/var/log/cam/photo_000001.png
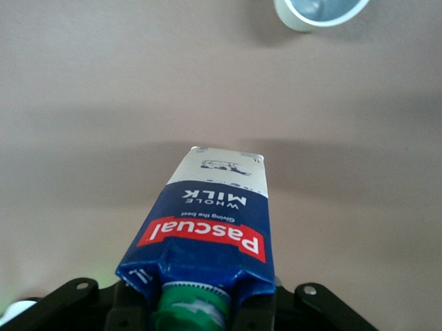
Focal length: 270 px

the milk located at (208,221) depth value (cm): 12.6
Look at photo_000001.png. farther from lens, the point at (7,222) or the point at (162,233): point at (7,222)
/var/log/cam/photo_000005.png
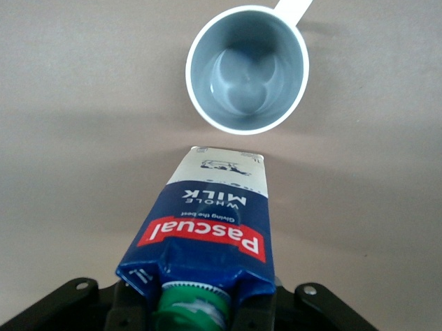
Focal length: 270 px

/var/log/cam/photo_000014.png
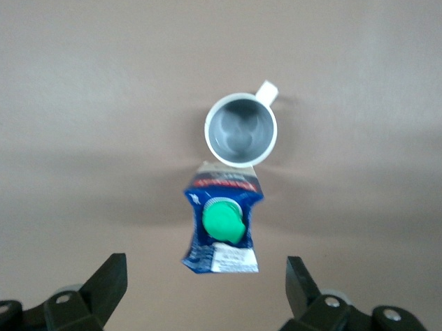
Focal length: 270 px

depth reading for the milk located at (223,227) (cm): 23.6
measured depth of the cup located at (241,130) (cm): 40.4
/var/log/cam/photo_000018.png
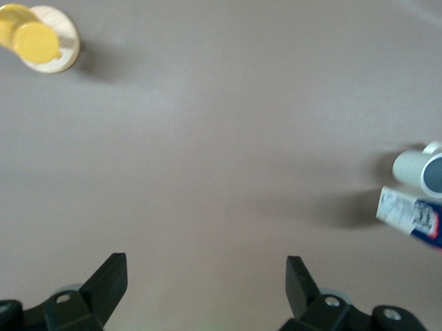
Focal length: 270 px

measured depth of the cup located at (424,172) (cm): 52.9
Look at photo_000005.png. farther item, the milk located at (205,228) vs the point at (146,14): point at (146,14)
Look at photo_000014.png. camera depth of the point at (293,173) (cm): 40.9
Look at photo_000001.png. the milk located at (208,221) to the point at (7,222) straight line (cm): 52.5
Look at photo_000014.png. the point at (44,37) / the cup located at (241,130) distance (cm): 32.2
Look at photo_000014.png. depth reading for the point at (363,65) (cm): 38.3
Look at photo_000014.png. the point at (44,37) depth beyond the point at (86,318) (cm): 31.6
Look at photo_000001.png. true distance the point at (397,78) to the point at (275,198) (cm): 22.7
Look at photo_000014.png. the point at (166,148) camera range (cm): 41.4
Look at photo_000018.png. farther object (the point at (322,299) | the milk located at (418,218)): milk located at (418,218)
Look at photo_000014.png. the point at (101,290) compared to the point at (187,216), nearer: point at (101,290)
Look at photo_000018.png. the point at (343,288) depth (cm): 64.8
